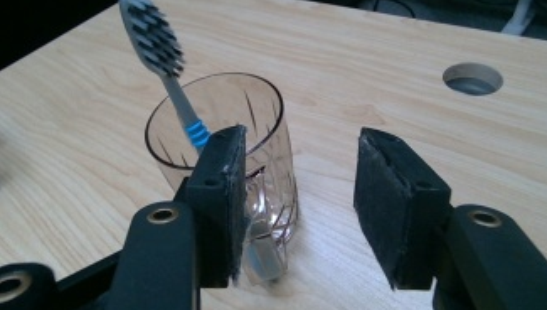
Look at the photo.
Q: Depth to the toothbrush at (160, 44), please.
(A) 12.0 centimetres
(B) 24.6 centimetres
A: A
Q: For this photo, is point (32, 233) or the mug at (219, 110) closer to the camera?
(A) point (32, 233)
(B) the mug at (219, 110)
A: B
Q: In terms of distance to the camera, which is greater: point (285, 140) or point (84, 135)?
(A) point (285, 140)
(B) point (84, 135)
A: B
